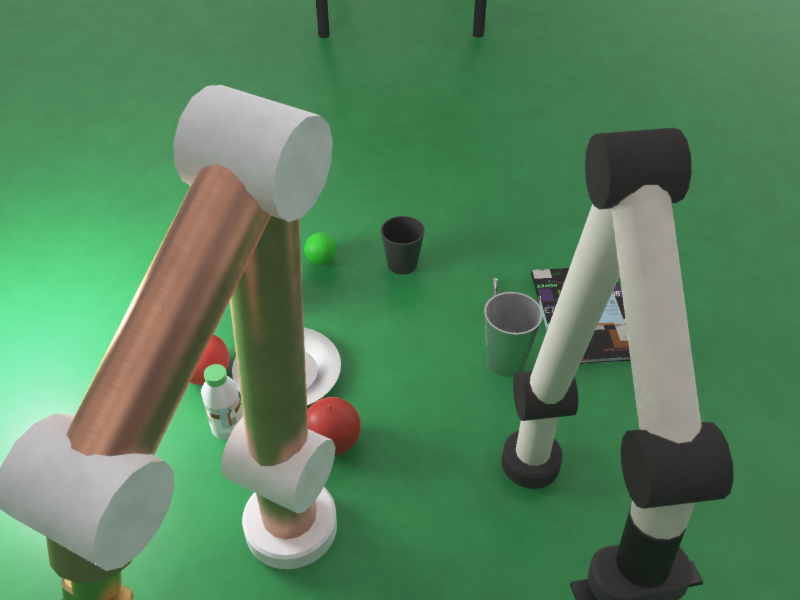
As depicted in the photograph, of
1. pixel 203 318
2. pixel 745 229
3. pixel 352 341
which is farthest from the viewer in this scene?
pixel 745 229

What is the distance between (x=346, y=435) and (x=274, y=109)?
0.582 metres

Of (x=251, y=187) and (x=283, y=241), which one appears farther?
(x=283, y=241)

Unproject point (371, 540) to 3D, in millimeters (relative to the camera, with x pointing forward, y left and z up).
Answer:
(1108, 38, -319)

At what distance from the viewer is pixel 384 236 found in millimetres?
1412

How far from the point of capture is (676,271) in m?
0.679

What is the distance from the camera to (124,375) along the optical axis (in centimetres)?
66.2

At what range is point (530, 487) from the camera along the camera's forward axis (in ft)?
3.796

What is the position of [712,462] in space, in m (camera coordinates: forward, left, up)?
(0.654, -0.245, -0.127)

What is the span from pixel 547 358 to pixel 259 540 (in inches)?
17.25

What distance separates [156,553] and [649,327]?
0.739 m

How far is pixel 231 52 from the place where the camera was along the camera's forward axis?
1995mm

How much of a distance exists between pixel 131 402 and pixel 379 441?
0.600 meters

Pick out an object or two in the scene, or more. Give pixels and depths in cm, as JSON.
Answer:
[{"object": "cup", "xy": [402, 233], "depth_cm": 146.8}, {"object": "bottle", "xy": [221, 401], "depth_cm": 115.8}]

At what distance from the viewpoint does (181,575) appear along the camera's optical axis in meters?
1.074

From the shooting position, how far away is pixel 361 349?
1342mm

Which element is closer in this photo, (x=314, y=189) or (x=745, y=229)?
(x=314, y=189)

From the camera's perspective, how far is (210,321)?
27.23 inches
